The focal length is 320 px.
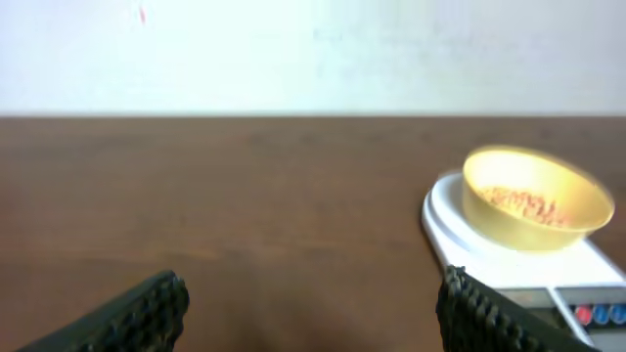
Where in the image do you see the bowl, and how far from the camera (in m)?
(577, 220), 0.288 m

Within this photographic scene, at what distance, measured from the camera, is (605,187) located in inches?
17.35

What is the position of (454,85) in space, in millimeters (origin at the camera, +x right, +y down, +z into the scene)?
(267, -176, 608)

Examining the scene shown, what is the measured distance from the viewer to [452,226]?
0.305 m

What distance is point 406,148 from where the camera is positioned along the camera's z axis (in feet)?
1.686

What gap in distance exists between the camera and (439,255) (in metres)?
0.302

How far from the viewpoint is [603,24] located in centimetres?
57.6

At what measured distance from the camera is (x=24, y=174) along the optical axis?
1.333ft

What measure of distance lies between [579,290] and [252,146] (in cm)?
42.1

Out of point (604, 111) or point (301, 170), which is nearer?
point (301, 170)

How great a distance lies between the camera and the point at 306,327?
0.250 m

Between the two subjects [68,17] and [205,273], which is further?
[68,17]

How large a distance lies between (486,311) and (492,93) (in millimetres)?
662

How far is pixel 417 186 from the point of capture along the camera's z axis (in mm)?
422

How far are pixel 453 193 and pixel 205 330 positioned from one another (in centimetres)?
27.2

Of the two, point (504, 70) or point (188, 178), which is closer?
point (188, 178)

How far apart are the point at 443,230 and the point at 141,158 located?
16.04 inches

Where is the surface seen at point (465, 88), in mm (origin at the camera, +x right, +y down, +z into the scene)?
(291, -172, 614)
